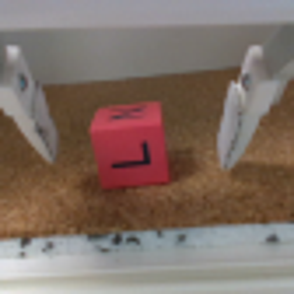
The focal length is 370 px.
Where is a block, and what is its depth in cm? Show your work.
Pixel: (127, 141)
Opposite edges: (96, 150), (162, 141)
Size in pixels = √((162 − 96)² + (150 − 141)²) = 67 px
True size ≈ 3.2 cm
Depth = focal length × true size / size in pixels = 370 × 3.2 / 67 = 17.7 cm
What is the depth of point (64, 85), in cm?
42.1
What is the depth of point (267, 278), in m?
0.14
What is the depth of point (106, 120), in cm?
18.3
